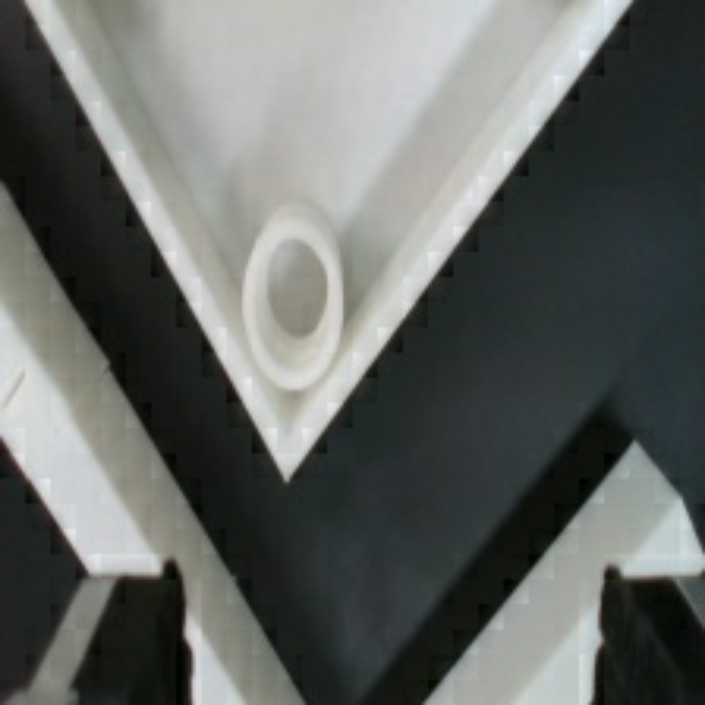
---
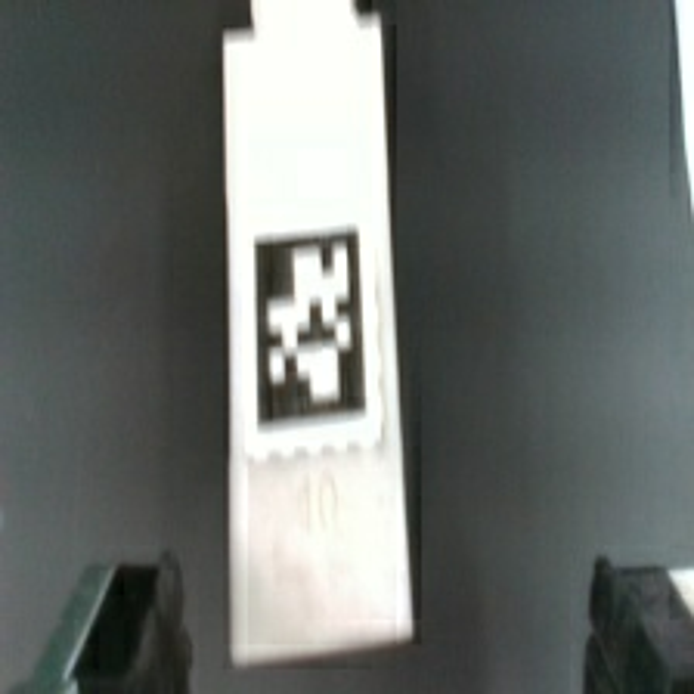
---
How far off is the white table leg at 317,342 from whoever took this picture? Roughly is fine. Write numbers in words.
ninety millimetres
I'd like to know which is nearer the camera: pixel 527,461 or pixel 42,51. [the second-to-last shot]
pixel 42,51
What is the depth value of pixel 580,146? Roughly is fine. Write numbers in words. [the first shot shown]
one hundred eighty-two millimetres
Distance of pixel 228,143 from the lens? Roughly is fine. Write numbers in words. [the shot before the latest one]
one hundred seventy-one millimetres
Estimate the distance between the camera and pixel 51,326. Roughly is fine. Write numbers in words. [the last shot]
one hundred twenty-one millimetres
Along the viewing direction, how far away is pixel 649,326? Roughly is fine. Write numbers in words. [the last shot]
one hundred nineteen millimetres
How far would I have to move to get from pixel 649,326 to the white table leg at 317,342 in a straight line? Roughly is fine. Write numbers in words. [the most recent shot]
eighty-three millimetres
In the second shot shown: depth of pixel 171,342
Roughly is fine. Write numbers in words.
one hundred twenty millimetres
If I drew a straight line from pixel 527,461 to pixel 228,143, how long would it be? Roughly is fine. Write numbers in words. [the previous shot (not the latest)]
one hundred thirty-three millimetres
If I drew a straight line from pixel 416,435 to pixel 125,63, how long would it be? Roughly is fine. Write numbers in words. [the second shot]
ninety-three millimetres
